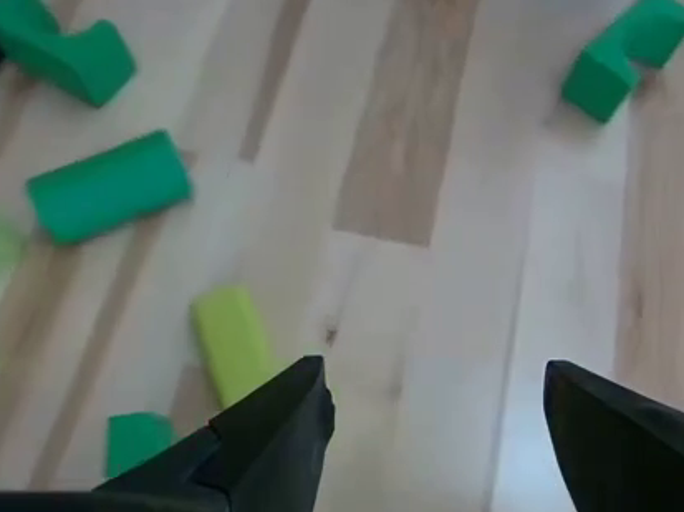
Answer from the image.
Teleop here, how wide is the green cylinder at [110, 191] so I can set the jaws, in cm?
Probably around 3.0 cm.

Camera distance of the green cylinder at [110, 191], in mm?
Approximately 223 mm.

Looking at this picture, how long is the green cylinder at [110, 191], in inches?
2.4 in.

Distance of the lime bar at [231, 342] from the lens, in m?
The depth is 0.212 m.

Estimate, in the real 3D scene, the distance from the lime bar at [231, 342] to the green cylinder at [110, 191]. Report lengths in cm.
Estimated: 8.3 cm.

